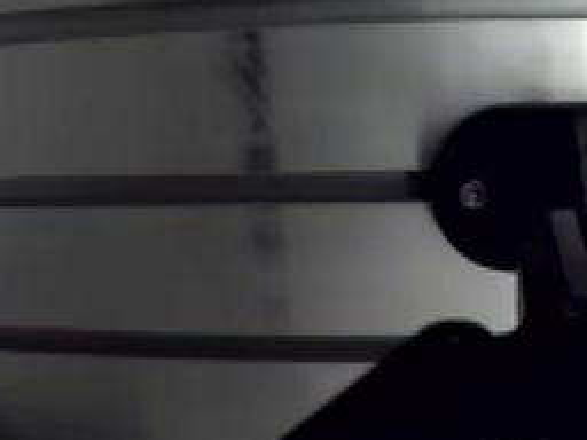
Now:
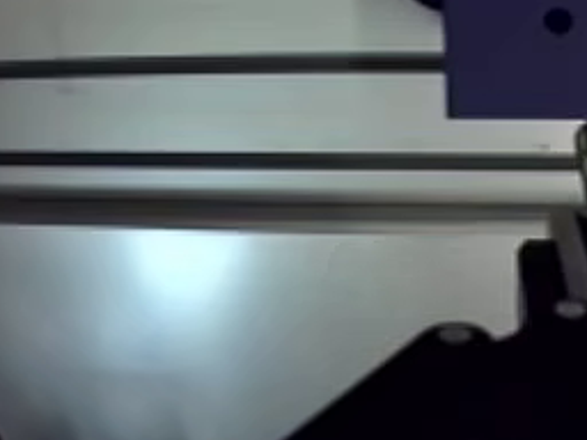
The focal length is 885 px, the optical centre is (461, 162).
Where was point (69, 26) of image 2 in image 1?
out of view
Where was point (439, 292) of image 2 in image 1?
out of view
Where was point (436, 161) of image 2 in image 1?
out of view
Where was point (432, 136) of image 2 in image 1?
out of view
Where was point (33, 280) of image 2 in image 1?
out of view
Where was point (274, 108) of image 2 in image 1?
out of view
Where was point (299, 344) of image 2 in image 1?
out of view
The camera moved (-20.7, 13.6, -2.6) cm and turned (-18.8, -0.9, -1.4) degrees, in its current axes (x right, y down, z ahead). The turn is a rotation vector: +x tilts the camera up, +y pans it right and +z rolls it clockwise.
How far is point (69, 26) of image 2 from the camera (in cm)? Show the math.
In image 1: out of view, so can't triangulate
Estimated depth ≈ 36.5 cm
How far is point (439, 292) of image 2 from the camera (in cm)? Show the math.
In image 1: out of view, so can't triangulate
Estimated depth ≈ 43.2 cm
